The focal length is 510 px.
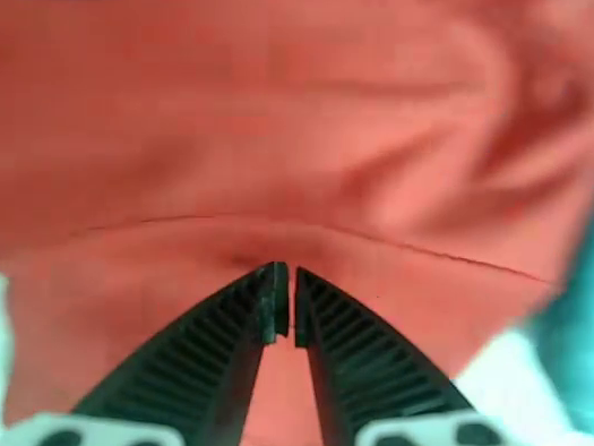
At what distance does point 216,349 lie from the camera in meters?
0.099

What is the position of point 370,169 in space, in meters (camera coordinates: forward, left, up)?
(0.132, -0.019, 0.014)

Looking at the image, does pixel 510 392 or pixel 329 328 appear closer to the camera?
pixel 329 328

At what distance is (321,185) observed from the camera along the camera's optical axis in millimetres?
133

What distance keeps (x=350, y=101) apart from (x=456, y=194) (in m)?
0.037

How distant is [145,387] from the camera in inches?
3.49

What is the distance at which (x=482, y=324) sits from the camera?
136mm

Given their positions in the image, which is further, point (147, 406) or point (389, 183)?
point (389, 183)

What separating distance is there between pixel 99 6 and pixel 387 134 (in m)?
0.078

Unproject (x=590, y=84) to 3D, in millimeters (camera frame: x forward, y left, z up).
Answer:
(131, -77, 36)

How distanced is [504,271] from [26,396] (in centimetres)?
13.3

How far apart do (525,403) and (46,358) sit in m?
0.137

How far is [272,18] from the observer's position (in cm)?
12.9

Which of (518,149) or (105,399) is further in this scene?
(518,149)

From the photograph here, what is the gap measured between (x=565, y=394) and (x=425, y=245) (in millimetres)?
49

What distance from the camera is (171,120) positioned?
13.2cm

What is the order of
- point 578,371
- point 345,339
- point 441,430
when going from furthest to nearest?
point 578,371 > point 345,339 > point 441,430

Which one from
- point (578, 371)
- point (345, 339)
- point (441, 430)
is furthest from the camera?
point (578, 371)

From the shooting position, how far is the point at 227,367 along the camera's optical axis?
94mm

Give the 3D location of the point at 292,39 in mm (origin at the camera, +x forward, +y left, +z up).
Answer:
(130, 1, 47)

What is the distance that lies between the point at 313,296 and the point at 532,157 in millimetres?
70

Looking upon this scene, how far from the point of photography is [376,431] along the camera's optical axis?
7.7 centimetres

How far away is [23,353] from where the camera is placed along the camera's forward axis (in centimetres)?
14.2
